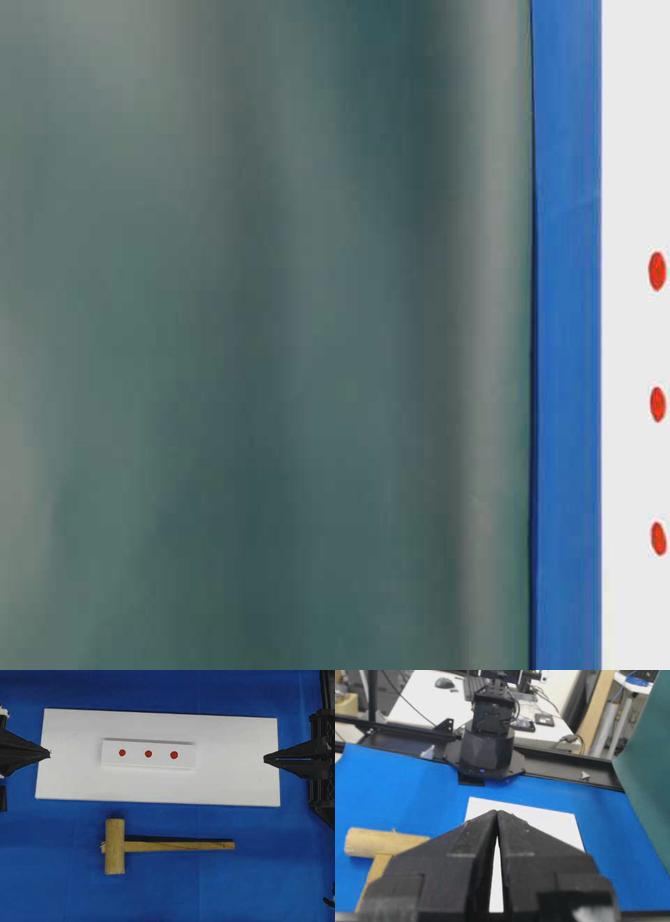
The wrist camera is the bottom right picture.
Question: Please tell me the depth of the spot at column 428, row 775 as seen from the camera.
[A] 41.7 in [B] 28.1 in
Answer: B

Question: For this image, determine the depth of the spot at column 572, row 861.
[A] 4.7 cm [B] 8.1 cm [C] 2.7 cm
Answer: B

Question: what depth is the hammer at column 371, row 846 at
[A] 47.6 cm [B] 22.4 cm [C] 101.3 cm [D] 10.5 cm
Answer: A

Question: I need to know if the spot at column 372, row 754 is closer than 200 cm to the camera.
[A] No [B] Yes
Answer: B

